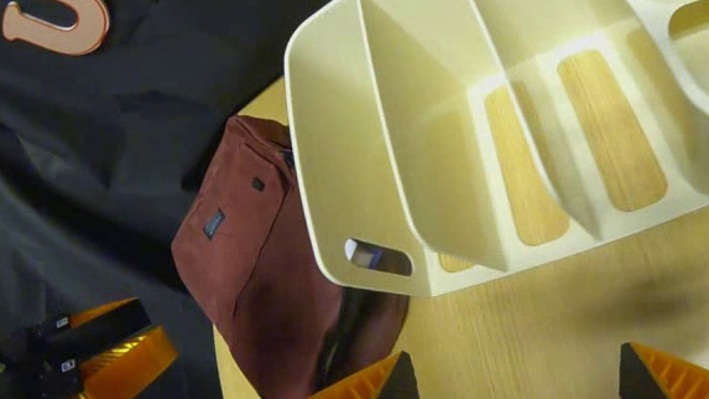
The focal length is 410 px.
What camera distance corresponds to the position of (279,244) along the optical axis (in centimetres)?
39.4

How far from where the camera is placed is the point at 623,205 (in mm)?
233

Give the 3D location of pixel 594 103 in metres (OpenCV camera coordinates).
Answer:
(0.185, -0.089, 0.262)

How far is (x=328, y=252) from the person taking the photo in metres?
0.269

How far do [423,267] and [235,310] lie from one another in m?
0.236

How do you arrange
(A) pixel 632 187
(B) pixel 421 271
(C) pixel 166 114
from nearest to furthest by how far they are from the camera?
(A) pixel 632 187, (B) pixel 421 271, (C) pixel 166 114

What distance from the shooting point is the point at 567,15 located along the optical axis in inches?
9.76

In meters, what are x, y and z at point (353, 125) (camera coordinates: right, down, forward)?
(-0.003, -0.068, 0.324)

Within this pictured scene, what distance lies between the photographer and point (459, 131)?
31.9 centimetres

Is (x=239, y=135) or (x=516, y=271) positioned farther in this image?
(x=239, y=135)

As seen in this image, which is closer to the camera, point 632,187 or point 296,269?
point 632,187

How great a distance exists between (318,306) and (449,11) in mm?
297

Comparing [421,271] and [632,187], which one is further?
[421,271]

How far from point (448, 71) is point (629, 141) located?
0.174 meters

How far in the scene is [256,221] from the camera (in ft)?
1.376

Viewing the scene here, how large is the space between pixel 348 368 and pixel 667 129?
1.208 ft

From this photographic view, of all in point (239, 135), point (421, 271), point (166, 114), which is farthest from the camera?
point (166, 114)

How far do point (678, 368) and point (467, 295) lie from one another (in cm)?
23.5

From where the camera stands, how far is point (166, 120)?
69.0cm

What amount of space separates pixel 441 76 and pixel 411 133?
4.04 inches

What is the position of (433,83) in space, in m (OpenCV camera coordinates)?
(0.061, -0.108, 0.308)

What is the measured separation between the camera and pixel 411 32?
0.287 meters

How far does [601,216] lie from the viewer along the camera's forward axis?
24.3 cm
